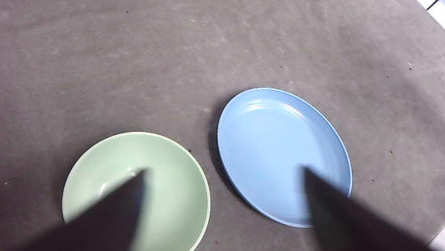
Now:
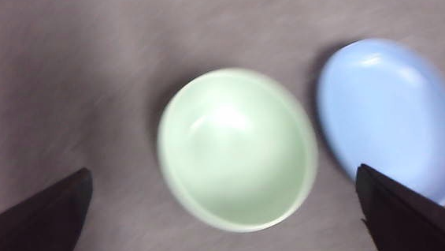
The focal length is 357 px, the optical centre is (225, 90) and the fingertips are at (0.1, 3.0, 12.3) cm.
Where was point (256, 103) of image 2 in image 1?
[159, 156]
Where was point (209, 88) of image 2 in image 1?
[113, 150]
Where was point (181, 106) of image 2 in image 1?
[85, 169]
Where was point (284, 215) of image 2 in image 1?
out of view
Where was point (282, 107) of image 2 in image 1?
[182, 157]
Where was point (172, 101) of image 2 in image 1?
[74, 166]
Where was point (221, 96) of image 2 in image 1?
[126, 156]
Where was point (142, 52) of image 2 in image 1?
[48, 130]
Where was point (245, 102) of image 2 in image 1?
[149, 157]
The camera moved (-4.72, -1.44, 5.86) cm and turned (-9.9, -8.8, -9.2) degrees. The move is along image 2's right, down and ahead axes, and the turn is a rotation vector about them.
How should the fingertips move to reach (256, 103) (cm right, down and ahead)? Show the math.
Match in image 1: (159, 156)
Lens distortion: small
With the camera's turn undone = (159, 156) rotated by (9.9, 8.8, 9.2) degrees = (211, 86)
Parallax in x = 211 - 256 = -45 px
Pixels from centre = 211 - 225 = -14 px
Depth = (focal length × move right - pixels from centre × move ahead) / parallax = (357 × (-4.72) - (-14) × 5.86) / (-45) = (-1685.04 - (-82.04)) / (-45) = -1603 / (-45) = 35.6 cm
Right of the camera = (x - centre x) × depth / focal length = (256 - 225) × 35.6 / 357 = 3.1 cm
Down from the camera = (y - centre y) × depth / focal length = (103 - 90) × 35.6 / 357 = 1.3 cm
Offset = (right, down, depth) - fingertips = (3.1, 1.3, 35.6) - (0.1, 3.0, 12.3) = (3.0, -1.7, 23.3) cm
Between the fingers? no
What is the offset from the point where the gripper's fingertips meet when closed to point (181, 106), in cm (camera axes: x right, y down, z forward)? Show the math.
Match in image 1: (85, 169)
Lens distortion: small
With the camera's turn undone = (85, 169) rotated by (9.9, 8.8, 9.2) degrees = (142, 87)
Parallax in x = 142 - 181 = -39 px
Pixels from centre = 142 - 225 = -83 px
Depth = (focal length × move right - pixels from centre × move ahead) / parallax = (357 × (-4.72) - (-83) × 5.86) / (-39) = (-1685.04 - (-486.38)) / (-39) = -1198.66 / (-39) = 30.7 cm
Right of the camera = (x - centre x) × depth / focal length = (181 - 225) × 30.7 / 357 = -3.8 cm
Down from the camera = (y - centre y) × depth / focal length = (106 - 90) × 30.7 / 357 = 1.4 cm
Offset = (right, down, depth) - fingertips = (-3.8, 1.4, 30.7) - (0.1, 3.0, 12.3) = (-3.9, -1.6, 18.4) cm
Between the fingers? no
